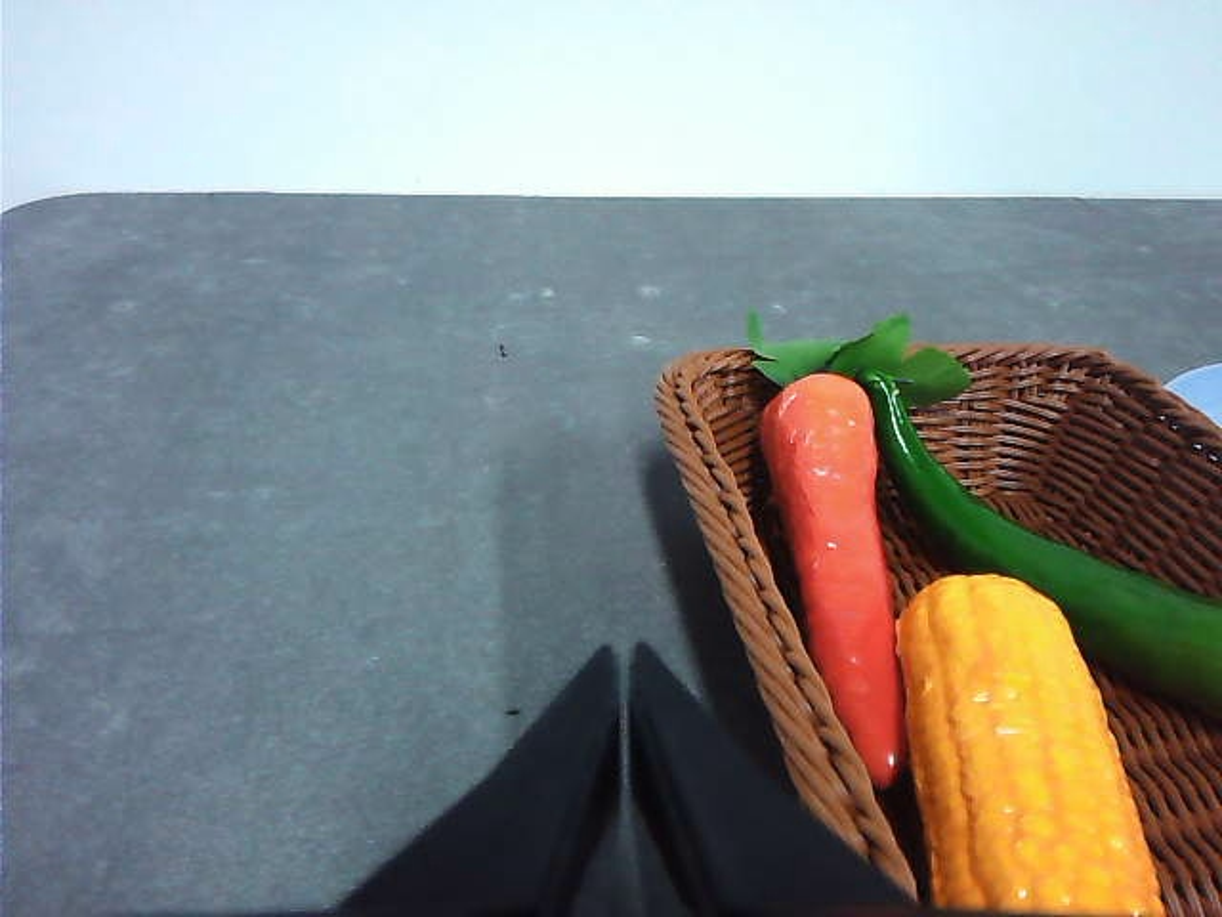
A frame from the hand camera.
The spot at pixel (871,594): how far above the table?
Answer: Approx. 1.6 inches.
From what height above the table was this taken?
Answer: Approx. 8.4 inches.
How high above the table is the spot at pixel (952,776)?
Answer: Approx. 2.0 inches.
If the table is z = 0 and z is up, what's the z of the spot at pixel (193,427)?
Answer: Approx. 0.0 inches.
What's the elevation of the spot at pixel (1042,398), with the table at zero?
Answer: Approx. 1.9 inches.
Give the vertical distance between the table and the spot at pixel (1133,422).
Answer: Approx. 2.1 inches.
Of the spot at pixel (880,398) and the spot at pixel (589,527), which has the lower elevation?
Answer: The spot at pixel (589,527).
